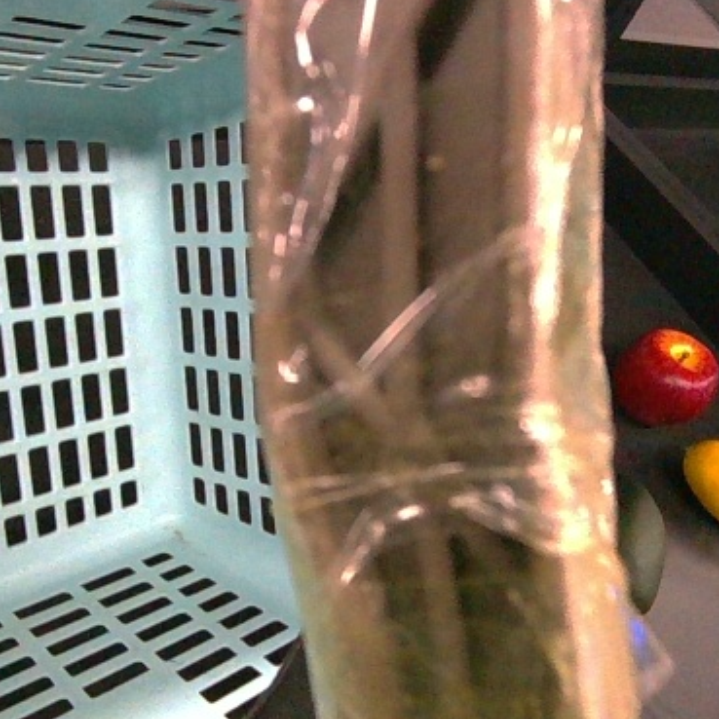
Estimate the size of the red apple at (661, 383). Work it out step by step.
True size ≈ 8.7 cm
Opposite edges: (630, 415), (702, 343)
Size in the image = √((702 − 630)² + (415 − 343)²) = 102 px
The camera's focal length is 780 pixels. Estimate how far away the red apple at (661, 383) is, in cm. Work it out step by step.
Depth = focal length × true size ÷ size in the image = 780 × 8.7 ÷ 102 = 66.5 cm
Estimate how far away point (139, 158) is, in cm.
32.8
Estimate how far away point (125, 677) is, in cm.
27.2
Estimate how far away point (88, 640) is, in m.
0.291
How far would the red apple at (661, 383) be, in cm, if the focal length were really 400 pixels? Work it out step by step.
Depth = focal length × true size ÷ size in the image = 400 × 8.7 ÷ 102 = 34.1 cm
